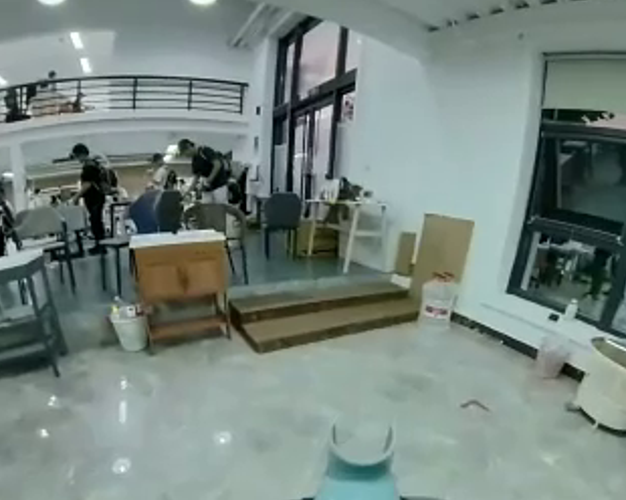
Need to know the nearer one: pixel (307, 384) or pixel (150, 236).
Pixel (307, 384)

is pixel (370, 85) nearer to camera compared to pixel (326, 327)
No

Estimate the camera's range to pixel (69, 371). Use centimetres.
161 centimeters

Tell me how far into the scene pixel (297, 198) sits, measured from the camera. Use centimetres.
343 centimeters

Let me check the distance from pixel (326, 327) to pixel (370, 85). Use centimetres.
304 centimeters

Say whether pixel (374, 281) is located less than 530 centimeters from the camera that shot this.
Yes

